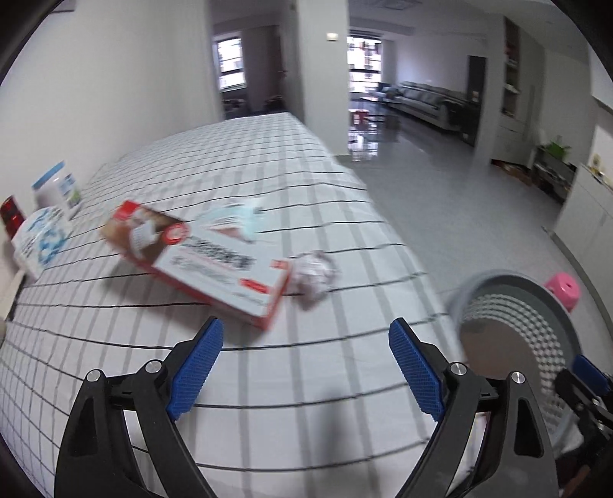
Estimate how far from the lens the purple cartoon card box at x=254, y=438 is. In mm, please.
not found
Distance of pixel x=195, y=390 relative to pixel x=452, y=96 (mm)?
5279
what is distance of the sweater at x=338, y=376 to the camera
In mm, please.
not found
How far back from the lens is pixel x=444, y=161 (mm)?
2388
